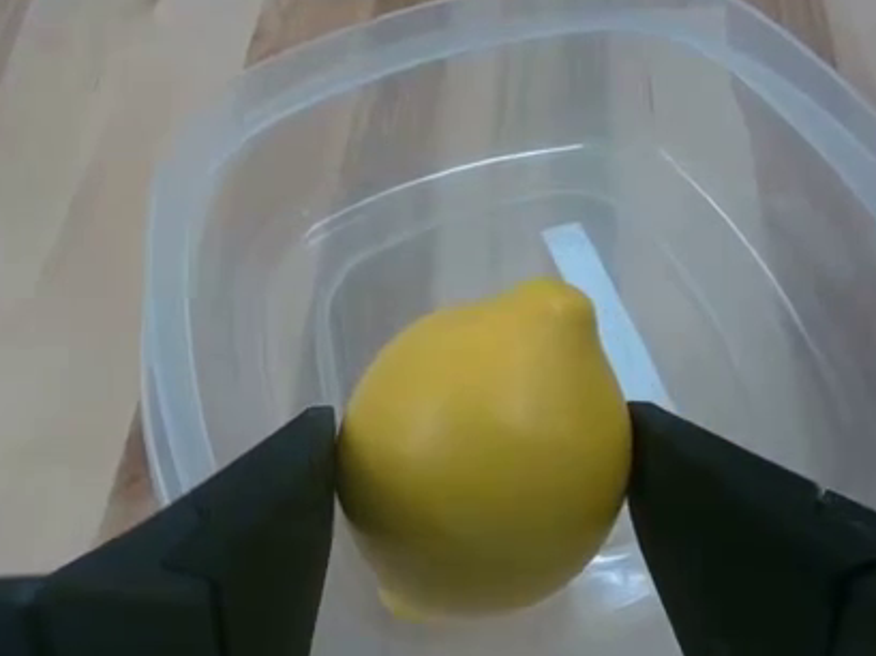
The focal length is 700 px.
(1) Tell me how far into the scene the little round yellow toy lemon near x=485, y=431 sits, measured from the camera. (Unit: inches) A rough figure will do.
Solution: Approximately 4 inches.
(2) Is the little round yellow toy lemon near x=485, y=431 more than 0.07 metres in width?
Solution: No
